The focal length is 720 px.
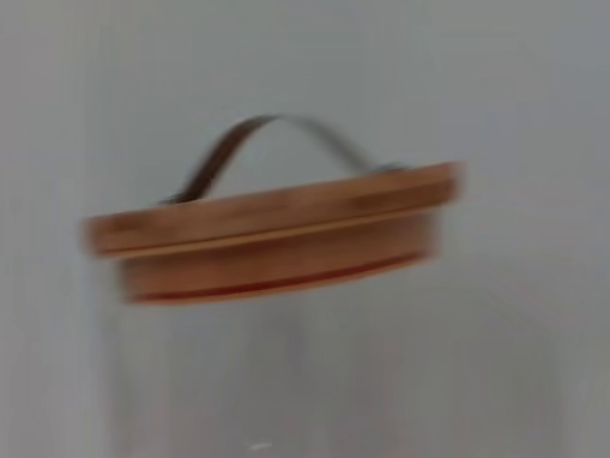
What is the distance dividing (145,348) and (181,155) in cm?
16.4

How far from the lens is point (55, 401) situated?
0.652m

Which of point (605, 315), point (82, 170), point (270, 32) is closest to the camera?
point (605, 315)

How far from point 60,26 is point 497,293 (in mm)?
394

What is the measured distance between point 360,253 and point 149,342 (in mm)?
396

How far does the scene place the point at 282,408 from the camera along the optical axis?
1.748 feet

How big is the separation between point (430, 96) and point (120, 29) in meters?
0.251

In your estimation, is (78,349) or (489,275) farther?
(78,349)

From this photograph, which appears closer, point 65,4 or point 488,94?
point 488,94

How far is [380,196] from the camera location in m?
0.223

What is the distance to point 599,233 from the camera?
40.8 cm

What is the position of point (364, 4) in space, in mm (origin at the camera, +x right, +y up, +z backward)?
(38, 141, -460)

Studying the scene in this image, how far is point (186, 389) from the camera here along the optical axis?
1.891 feet

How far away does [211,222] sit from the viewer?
224mm

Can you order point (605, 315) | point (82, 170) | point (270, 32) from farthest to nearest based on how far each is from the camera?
point (82, 170)
point (270, 32)
point (605, 315)

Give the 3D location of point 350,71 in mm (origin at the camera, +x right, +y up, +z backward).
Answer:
(29, 102, -471)

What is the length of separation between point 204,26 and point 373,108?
5.60 inches

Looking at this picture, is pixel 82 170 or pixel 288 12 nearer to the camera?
pixel 288 12

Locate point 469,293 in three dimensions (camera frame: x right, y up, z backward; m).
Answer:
(0.102, -0.040, -0.453)

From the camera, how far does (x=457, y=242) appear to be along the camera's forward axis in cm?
45.2

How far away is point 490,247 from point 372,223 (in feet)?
0.754

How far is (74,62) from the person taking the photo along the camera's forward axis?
58.0 centimetres

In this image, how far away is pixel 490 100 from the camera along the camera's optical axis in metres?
0.427
